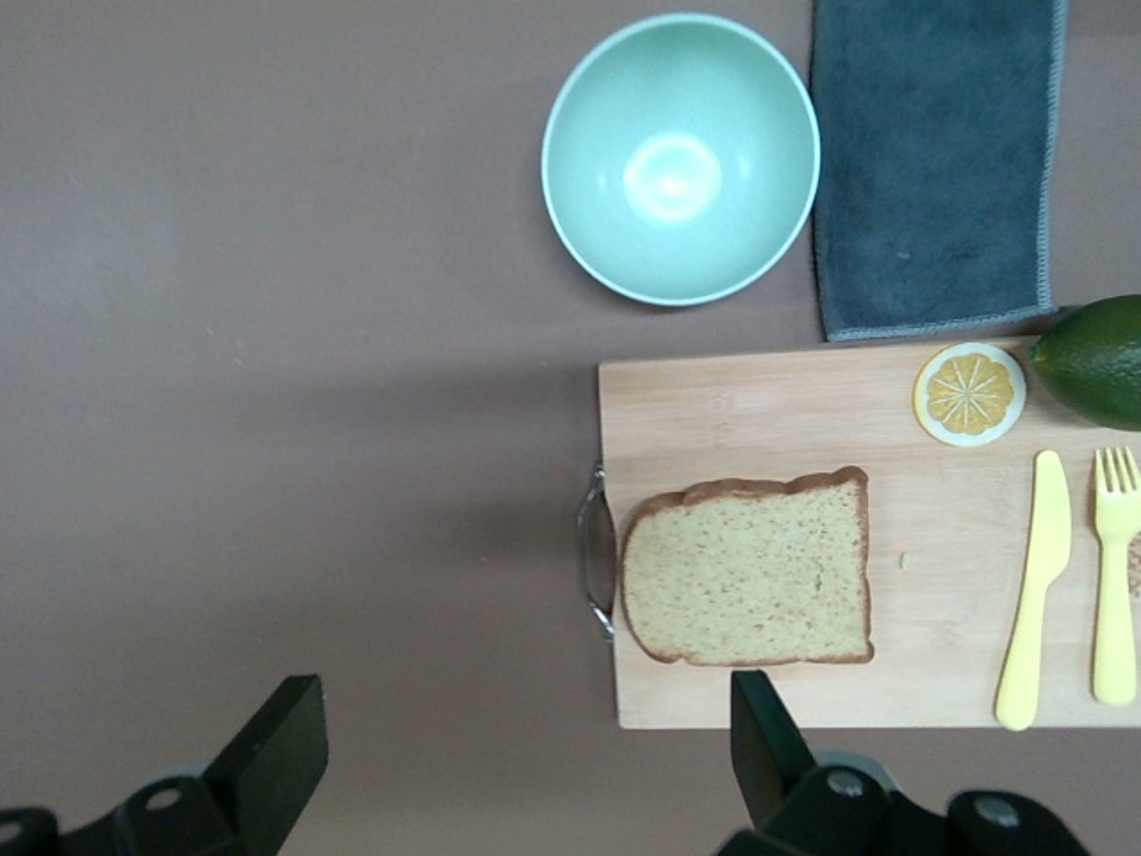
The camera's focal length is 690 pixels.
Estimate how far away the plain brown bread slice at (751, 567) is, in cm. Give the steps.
Actual size ≈ 13.9 cm
Opposite edges: (623, 572), (866, 564)
Size in the image = √((866 - 623)² + (572 - 564)²) = 243 px
Depth = focal length × actual size / size in the image = 690 × 13.9 / 243 = 39.5 cm
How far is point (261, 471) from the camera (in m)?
0.441
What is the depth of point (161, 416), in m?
0.439
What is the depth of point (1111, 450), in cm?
38.2
